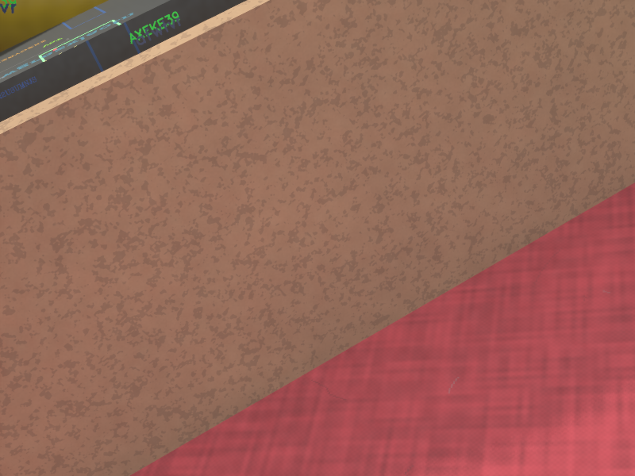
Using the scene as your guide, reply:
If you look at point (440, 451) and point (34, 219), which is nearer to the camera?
point (34, 219)

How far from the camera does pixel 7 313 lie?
10.46 inches

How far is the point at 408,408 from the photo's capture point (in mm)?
297

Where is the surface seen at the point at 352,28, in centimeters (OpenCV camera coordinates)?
(0.9, -5.7, 27.0)

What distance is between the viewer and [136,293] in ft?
0.918

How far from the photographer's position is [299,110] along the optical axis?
275 millimetres

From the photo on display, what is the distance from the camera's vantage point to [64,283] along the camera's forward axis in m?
0.269

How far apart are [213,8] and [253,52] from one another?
0.165 ft

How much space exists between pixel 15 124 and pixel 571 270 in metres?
0.178

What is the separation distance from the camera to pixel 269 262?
0.967 feet

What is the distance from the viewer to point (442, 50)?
0.938ft

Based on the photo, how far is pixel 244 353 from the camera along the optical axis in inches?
12.07

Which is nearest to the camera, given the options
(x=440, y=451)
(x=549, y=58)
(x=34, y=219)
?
(x=34, y=219)

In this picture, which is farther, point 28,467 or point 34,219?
point 28,467

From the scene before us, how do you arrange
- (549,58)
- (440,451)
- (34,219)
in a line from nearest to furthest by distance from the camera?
(34,219) → (440,451) → (549,58)

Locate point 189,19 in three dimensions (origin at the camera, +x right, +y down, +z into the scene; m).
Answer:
(-0.039, -0.066, 0.302)

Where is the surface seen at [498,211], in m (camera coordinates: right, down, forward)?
(0.059, -0.009, 0.324)

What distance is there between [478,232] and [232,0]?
0.108 meters

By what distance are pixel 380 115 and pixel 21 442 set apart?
140mm

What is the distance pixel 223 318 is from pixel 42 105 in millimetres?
85

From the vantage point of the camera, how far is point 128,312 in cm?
28.2

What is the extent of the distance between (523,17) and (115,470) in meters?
0.184

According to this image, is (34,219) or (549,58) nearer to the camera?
(34,219)
